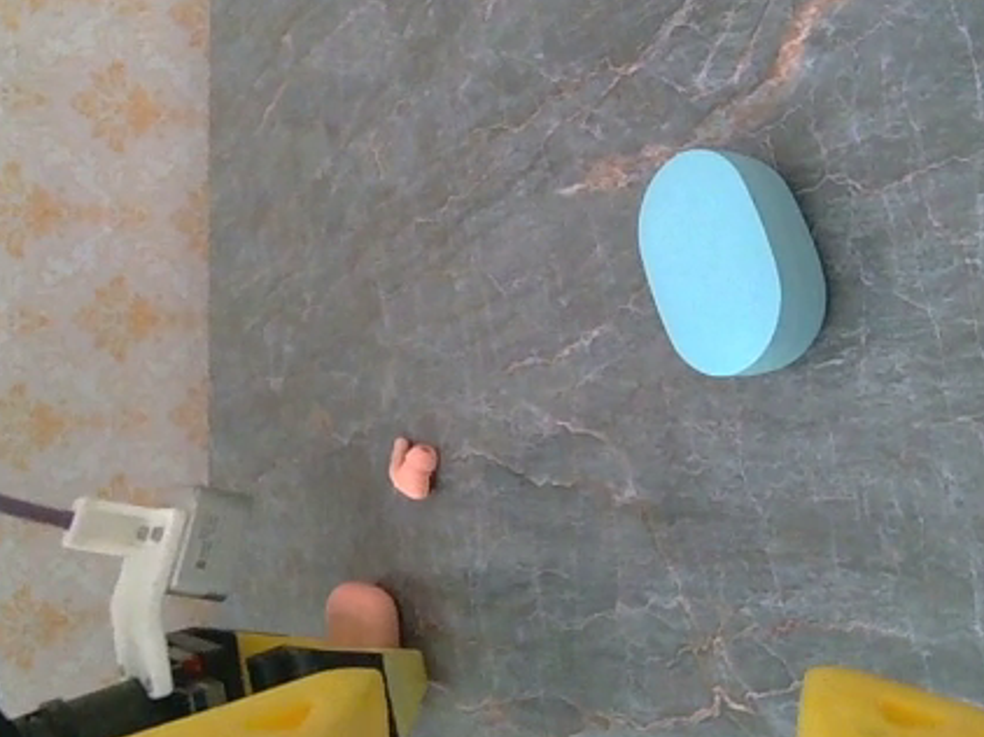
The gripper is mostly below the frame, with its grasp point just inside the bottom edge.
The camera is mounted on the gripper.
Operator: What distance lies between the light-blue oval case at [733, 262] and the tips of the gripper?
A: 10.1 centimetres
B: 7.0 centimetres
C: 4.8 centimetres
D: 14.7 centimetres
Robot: D
